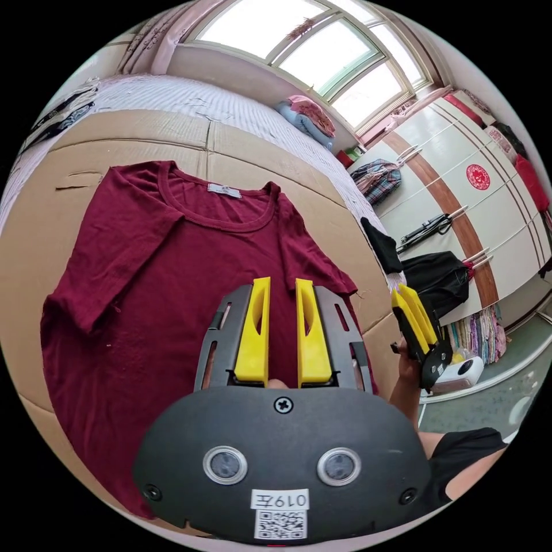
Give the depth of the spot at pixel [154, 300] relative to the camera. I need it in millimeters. 160 millimetres
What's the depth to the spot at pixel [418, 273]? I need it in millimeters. 1428 millimetres
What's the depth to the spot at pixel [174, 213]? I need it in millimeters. 203 millimetres
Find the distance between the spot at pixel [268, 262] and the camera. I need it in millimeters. 282 millimetres
